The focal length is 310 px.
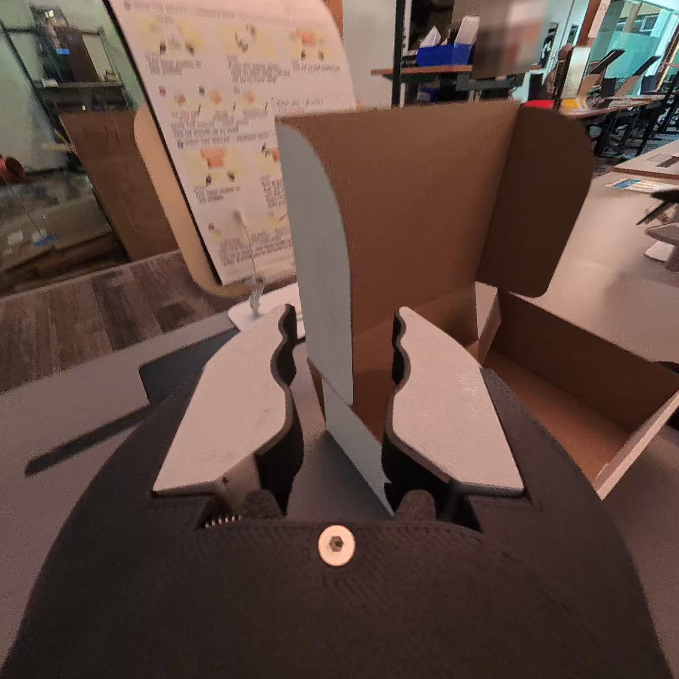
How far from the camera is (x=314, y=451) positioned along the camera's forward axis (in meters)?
0.381

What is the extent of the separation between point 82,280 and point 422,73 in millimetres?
2839

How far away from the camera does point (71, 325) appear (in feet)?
6.063

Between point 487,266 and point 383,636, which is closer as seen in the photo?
point 383,636

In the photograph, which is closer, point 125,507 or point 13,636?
point 125,507

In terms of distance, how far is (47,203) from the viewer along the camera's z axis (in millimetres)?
3887

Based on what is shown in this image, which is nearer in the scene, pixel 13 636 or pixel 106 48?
pixel 13 636

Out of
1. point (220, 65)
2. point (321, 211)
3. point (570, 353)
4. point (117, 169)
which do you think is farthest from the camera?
point (117, 169)

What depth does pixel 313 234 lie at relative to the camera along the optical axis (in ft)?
0.744

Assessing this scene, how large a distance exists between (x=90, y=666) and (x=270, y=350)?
0.071 meters

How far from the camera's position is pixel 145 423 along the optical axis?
0.077 meters

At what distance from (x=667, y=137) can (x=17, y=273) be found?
803.6 centimetres

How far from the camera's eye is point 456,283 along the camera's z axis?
45.8 cm

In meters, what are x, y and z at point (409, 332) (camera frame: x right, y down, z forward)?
(0.025, -0.003, 0.108)

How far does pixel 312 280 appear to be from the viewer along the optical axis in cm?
25.5

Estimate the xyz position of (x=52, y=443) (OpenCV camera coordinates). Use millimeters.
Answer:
(-362, 130, 402)

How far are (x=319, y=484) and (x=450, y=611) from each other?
333 mm

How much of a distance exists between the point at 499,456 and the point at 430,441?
0.015 m

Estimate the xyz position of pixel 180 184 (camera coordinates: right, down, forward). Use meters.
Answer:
(-0.189, -0.185, 0.367)

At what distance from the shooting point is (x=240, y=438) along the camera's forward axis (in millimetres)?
73

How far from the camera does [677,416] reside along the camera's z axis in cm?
38.2

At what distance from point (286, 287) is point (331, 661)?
65.8 centimetres

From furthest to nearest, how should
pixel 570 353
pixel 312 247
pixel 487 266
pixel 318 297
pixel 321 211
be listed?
pixel 487 266 > pixel 570 353 > pixel 318 297 > pixel 312 247 > pixel 321 211
